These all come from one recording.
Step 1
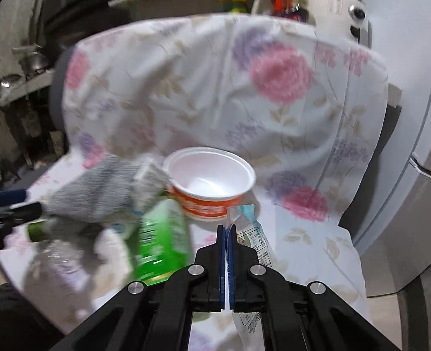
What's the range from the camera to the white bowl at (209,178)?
39.0 centimeters.

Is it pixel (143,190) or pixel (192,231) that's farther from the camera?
Pixel (192,231).

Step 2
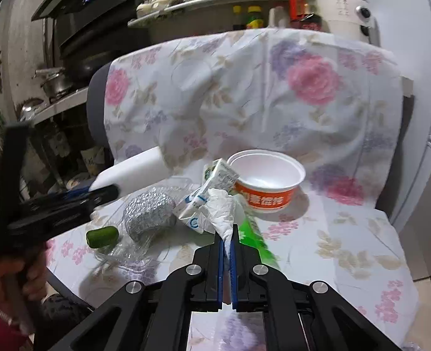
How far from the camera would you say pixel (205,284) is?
7.2 centimeters.

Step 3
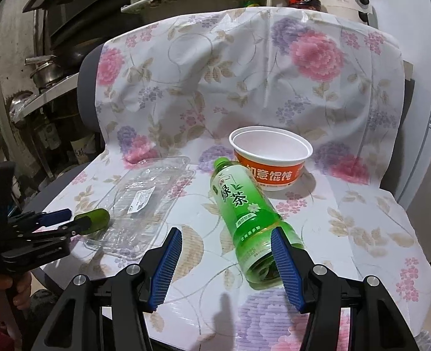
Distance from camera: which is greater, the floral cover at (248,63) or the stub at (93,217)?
The floral cover.

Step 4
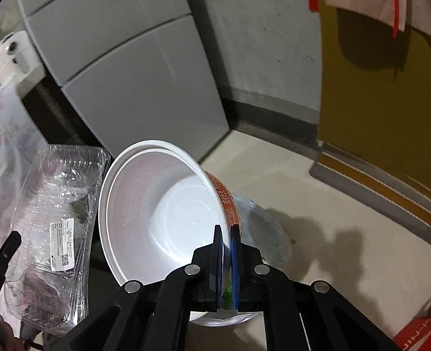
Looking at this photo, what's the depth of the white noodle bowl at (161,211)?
18.6 centimeters.

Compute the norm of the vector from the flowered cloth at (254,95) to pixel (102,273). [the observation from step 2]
42.3 centimeters.

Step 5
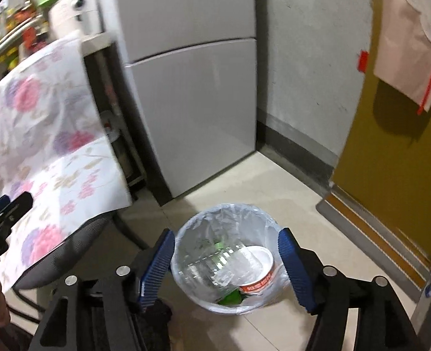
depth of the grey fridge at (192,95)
62.7 centimeters.

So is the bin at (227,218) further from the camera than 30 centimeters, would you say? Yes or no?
Yes.

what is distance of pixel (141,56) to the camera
44.4 centimeters.

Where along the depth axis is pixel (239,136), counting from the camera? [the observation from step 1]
34.1 centimeters.

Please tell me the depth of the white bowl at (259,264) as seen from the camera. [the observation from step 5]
50.5 centimeters.

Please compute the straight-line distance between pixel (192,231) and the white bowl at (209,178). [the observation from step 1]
12.7 centimeters.

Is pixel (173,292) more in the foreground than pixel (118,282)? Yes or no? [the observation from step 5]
No.

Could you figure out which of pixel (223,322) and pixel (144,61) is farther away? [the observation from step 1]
Pixel (144,61).

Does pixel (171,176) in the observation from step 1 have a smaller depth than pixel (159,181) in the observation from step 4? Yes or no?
No.

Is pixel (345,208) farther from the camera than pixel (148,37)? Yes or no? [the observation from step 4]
Yes.

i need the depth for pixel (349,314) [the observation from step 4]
4.2 centimeters.

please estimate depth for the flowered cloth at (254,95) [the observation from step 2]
35.8 centimeters.

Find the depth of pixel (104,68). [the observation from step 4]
41.9 centimeters.

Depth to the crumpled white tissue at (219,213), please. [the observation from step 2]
11.5 centimeters.

